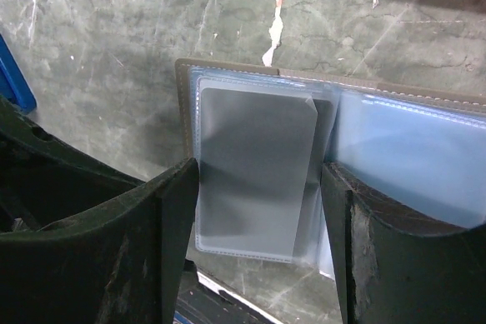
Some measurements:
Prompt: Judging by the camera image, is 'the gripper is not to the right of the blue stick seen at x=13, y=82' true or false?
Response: false

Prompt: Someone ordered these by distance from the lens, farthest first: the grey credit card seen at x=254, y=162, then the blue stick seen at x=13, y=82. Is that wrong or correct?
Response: wrong

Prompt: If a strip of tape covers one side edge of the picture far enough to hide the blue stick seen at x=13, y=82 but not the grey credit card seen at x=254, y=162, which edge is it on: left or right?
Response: left

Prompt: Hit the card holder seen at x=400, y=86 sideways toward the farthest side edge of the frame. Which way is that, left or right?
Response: left

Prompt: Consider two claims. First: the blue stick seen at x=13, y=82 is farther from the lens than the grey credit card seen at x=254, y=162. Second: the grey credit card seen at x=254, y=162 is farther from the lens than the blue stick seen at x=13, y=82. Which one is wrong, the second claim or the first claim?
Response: the second claim

